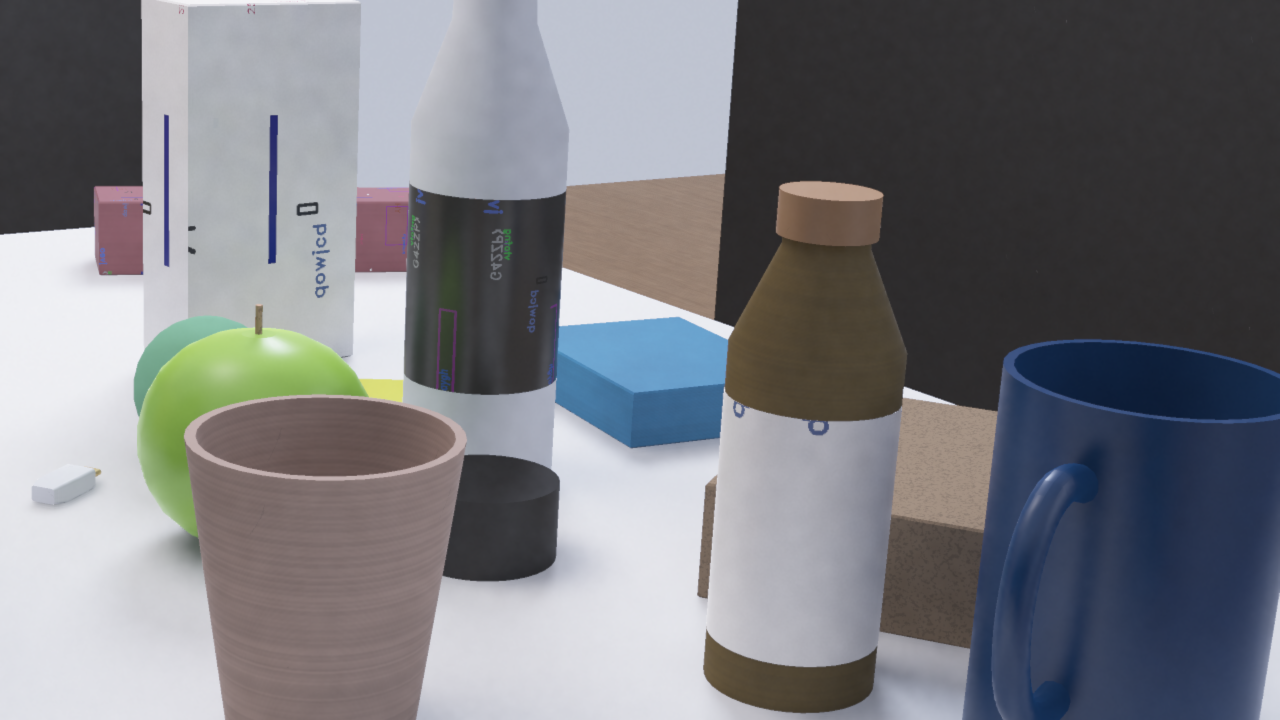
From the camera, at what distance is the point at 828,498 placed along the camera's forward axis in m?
0.554

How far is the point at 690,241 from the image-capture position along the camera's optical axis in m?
5.907

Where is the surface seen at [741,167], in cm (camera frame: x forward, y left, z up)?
(146.8, -7.7, 14.7)

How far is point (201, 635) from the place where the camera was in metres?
0.599

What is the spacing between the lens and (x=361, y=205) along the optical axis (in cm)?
107.6

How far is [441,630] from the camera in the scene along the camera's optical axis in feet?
2.015

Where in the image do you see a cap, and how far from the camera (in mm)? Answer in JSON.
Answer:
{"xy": [503, 520], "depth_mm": 651}

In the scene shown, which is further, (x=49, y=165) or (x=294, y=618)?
(x=49, y=165)

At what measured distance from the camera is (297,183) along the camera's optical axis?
87.2cm

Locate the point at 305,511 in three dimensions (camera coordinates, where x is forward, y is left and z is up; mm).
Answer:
(492, 85, -39)

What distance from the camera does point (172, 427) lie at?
0.637 meters

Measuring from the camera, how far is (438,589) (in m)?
0.533

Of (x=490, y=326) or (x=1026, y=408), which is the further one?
(x=490, y=326)

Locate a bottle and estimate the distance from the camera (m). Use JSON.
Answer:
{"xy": [807, 464], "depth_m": 0.551}

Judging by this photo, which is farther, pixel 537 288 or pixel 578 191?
pixel 578 191

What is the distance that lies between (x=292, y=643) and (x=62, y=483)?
0.228m

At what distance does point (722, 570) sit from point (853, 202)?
0.117m

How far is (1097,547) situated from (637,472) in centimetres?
29.2

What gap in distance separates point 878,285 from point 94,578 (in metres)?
0.278
